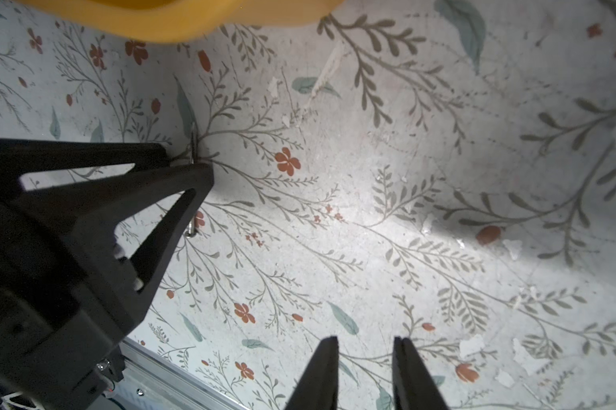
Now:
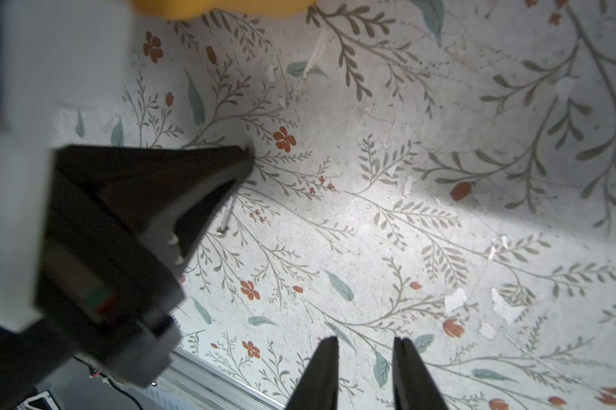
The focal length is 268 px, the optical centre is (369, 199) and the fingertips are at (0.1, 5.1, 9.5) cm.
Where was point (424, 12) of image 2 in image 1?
[461, 32]
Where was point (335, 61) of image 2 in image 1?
[350, 80]
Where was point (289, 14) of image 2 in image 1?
[298, 23]
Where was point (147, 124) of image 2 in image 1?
[131, 131]
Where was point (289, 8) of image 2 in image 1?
[300, 18]
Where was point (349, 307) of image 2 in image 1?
[353, 340]
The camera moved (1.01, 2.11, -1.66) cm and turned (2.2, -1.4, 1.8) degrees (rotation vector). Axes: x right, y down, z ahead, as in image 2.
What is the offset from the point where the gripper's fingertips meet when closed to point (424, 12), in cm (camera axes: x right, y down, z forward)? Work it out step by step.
Match in image 1: (461, 32)
Lens distortion: small
Corrected for the turn = (461, 32) rotated by (-2.2, 1.4, -1.8) degrees = (461, 42)
Disparity in x = 461 − 424 = 37 px
Pixels from centre = 461 − 369 = 92 px
Depth = (focal length × move right − pixels from centre × move ahead) ÷ disparity = (268 × 1.01 − 92 × (-1.66)) ÷ 37 = (270.68 − (-152.72)) ÷ 37 = 423.4 ÷ 37 = 11.4 cm
Right of the camera ≈ 2.4 cm
Down from the camera ≈ -7.4 cm
Offset = (right, down, depth) − fingertips = (2.4, -7.4, 11.4) − (0.1, 5.1, 9.5) = (2.3, -12.5, 1.9) cm
Is that point where the fingertips would close? no
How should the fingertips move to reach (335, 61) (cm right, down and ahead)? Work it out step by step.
Match in image 1: (350, 80)
Lens distortion: small, but non-square pixels can throw off triangulation
Estimated depth ≈ 13.3 cm
Right of the camera ≈ -1.7 cm
Down from the camera ≈ -6.4 cm
Offset = (right, down, depth) − fingertips = (-1.7, -6.4, 13.3) − (0.1, 5.1, 9.5) = (-1.8, -11.5, 3.8) cm
Is that point where the fingertips would close? no
